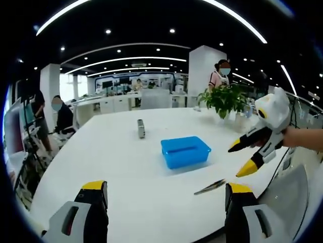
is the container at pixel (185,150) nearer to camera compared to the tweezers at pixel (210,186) No
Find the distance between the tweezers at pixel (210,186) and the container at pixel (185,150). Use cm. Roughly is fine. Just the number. 21
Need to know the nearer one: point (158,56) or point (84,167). point (84,167)
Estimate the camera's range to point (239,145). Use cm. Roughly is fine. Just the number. 23
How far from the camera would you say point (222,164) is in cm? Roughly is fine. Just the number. 37
